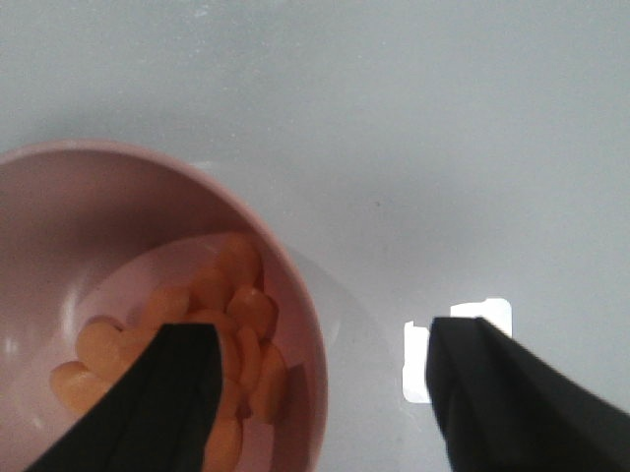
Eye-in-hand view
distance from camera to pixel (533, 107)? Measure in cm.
I'd estimate 18.5 centimeters.

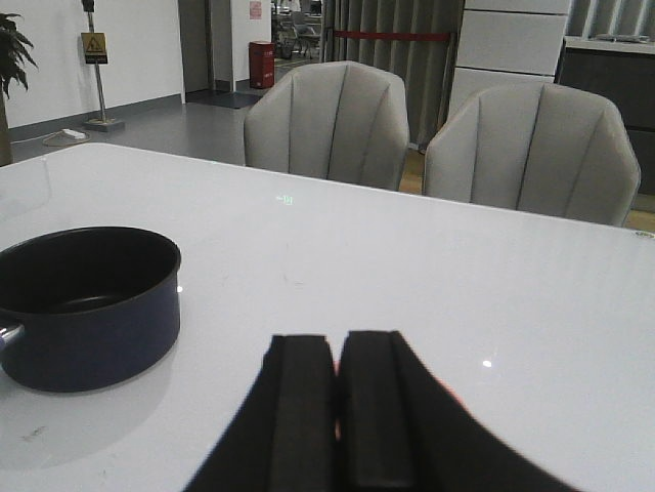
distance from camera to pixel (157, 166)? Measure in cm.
I'd estimate 100.9 centimeters.

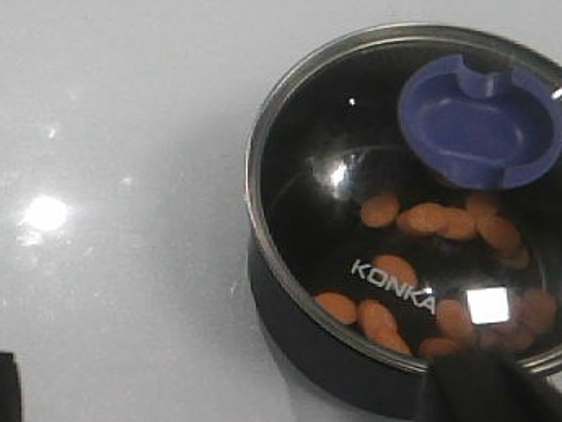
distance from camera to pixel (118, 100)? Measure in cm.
I'd estimate 46.7 centimeters.

